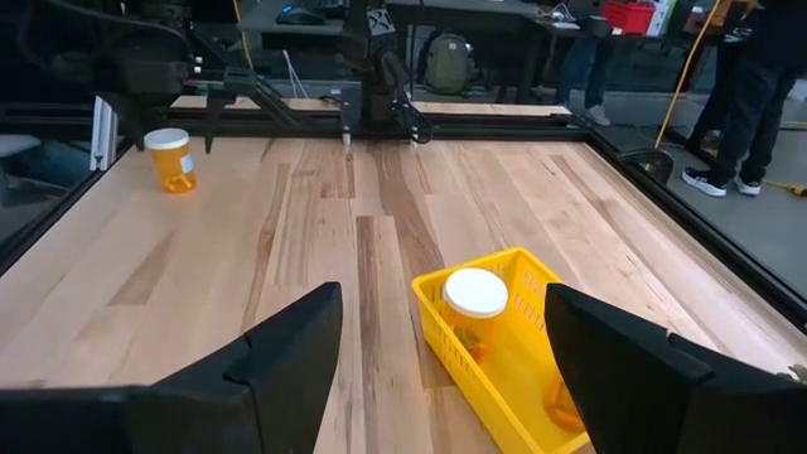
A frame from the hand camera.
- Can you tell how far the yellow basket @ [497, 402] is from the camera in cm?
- 24.1 cm
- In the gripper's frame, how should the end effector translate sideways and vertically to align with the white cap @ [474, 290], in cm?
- 3.5 cm to the right / 8.8 cm down
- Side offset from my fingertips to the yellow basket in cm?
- 4.0 cm to the right
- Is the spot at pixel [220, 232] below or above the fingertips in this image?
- above
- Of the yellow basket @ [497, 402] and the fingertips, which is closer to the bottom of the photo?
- the yellow basket @ [497, 402]
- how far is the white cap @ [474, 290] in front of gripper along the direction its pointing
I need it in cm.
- 16.2 cm
